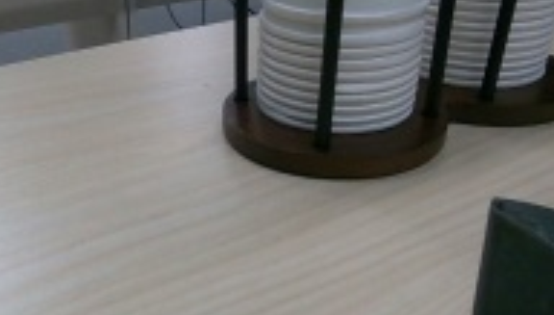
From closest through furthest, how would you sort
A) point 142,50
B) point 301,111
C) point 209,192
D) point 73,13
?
1. point 209,192
2. point 301,111
3. point 142,50
4. point 73,13

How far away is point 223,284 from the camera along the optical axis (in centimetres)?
21.1

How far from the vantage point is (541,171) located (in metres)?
0.29

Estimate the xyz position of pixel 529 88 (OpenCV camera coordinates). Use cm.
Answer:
(12.7, -3.5, 34.8)

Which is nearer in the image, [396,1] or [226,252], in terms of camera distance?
[226,252]

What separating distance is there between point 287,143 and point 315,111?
0.064ft

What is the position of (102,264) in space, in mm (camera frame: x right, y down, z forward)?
(-63, 38, 218)

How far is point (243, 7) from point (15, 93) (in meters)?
0.15

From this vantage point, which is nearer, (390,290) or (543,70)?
(390,290)

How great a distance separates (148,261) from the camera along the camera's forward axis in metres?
0.22

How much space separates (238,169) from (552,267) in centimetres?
20.8

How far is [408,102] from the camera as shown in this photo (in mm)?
305

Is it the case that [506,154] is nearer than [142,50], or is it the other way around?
[506,154]

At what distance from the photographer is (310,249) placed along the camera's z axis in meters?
0.23

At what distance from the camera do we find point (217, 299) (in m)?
0.20

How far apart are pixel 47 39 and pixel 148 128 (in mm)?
1426

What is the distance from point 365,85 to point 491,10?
8.8 cm

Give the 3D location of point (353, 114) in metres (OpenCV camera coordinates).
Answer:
(0.032, -0.019, 0.287)

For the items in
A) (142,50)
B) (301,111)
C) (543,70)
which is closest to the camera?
(301,111)

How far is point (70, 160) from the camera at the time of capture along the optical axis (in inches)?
11.28

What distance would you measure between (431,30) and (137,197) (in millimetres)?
181

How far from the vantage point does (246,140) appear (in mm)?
290

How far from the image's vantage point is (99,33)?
169.1cm
